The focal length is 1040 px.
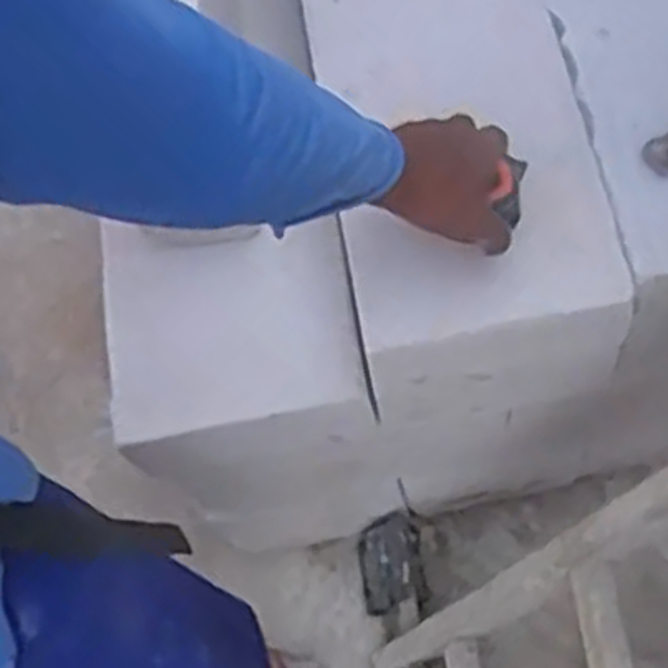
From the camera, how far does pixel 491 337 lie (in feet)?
2.384

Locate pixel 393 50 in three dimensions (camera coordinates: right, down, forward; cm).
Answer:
(4.8, -23.1, 83.6)

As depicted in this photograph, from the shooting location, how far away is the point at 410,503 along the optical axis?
1.170m

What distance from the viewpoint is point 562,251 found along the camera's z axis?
0.735 metres

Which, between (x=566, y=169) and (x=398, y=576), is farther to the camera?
(x=398, y=576)

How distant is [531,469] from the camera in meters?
1.187

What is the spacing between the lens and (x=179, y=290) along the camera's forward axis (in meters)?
0.860

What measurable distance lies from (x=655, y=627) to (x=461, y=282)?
643 mm

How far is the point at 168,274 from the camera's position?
0.865 m

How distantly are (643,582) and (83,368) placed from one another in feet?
2.412

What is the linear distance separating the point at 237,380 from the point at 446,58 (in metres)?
0.306

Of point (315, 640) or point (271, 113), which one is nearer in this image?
point (271, 113)

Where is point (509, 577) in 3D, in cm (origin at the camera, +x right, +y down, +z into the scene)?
(14.8, 20.3, 88.3)

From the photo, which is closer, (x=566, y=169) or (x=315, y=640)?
(x=566, y=169)

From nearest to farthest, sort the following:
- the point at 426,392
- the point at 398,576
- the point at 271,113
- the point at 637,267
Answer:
1. the point at 271,113
2. the point at 637,267
3. the point at 426,392
4. the point at 398,576

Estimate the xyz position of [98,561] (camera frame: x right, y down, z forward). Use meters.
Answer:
(-0.128, 0.124, 0.609)

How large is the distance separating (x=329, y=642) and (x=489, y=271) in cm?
61.2

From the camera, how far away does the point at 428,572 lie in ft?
4.055

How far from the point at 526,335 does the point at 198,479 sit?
0.354 metres

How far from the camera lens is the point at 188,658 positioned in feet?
2.443

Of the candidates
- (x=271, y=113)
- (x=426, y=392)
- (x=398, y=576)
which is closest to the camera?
(x=271, y=113)

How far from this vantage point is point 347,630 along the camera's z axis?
1207mm

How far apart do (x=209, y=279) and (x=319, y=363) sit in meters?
0.117
